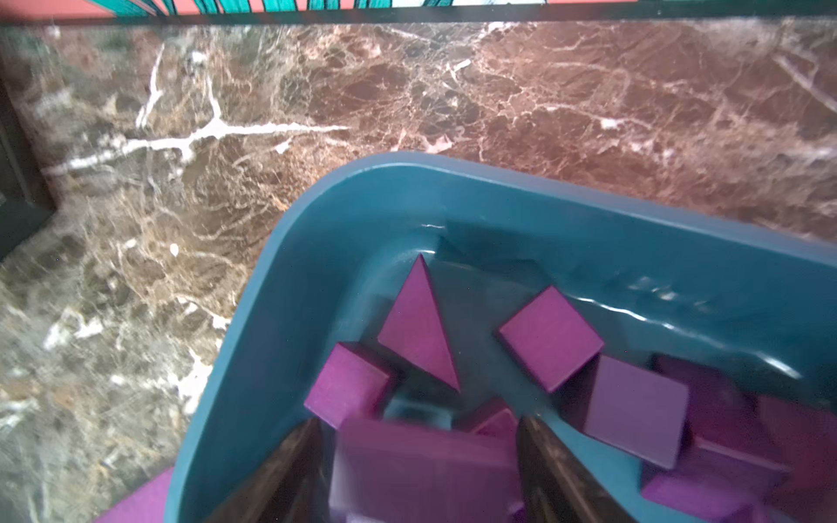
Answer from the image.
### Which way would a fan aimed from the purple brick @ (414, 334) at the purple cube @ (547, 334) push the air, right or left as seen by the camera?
right

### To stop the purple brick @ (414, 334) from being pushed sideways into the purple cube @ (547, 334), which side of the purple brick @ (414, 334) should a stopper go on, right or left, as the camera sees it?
right

